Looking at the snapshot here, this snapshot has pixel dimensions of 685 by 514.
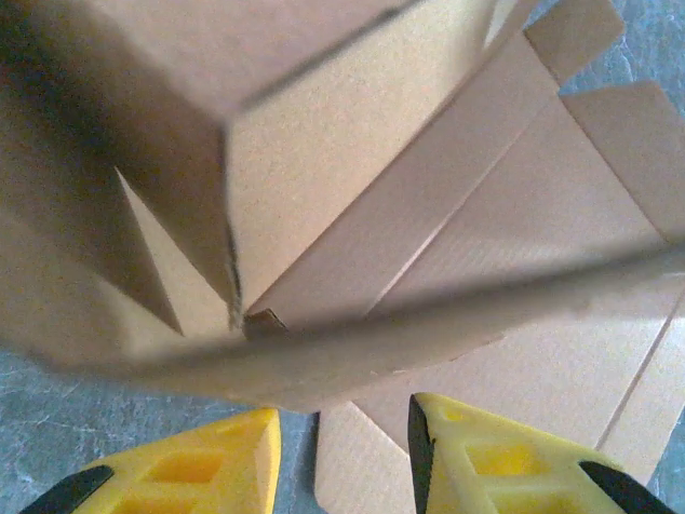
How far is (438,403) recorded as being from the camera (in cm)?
8.1

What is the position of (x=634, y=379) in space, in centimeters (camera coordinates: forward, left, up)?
(24.2, -16.7, -7.0)

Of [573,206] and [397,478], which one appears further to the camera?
[573,206]

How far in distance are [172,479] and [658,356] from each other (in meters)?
0.283

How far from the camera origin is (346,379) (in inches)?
6.91

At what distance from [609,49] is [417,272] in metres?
0.218

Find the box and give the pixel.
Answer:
(354, 140)

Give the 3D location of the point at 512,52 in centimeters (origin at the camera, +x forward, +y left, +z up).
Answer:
(24.4, -9.8, 11.8)

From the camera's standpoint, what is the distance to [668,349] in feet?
0.835

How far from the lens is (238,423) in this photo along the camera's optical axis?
7.9cm

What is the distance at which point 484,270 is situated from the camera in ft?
0.691

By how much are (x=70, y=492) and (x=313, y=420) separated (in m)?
0.116

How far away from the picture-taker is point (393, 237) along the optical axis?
19.4 cm

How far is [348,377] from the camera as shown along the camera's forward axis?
17.6 cm

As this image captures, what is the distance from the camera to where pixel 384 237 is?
0.192 m

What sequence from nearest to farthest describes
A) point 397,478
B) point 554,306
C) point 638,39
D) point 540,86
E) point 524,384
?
point 397,478
point 524,384
point 554,306
point 540,86
point 638,39

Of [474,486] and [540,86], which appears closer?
[474,486]

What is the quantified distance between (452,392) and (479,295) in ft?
0.160
